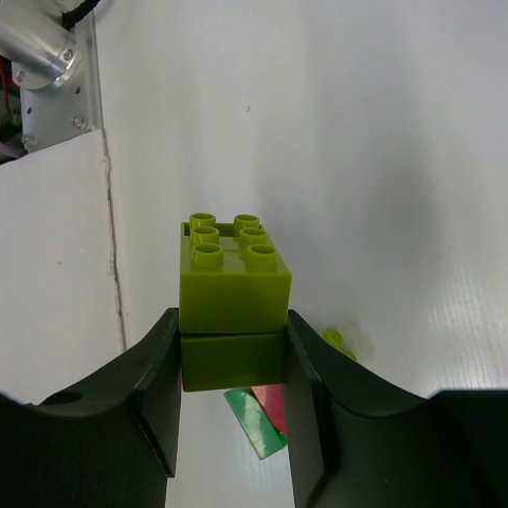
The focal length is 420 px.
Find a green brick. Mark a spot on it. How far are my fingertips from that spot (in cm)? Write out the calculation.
Where the fingertips would meet: pixel (232, 319), depth ≈ 14.9 cm
Green brick: pixel (236, 277), depth ≈ 11.7 cm
Ahead = object depth − fingertip depth = 11.7 − 14.9 = -3.2 cm
Right of the fingertips ≈ 0.2 cm
Down from the fingertips ≈ -1.6 cm
Total distance = √(ahead² + right² + down²) = √((-3.2)² + 0.2² + (-1.6)²) = 3.6 cm
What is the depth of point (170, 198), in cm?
33.3
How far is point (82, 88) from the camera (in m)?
0.366
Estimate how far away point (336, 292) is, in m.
0.278
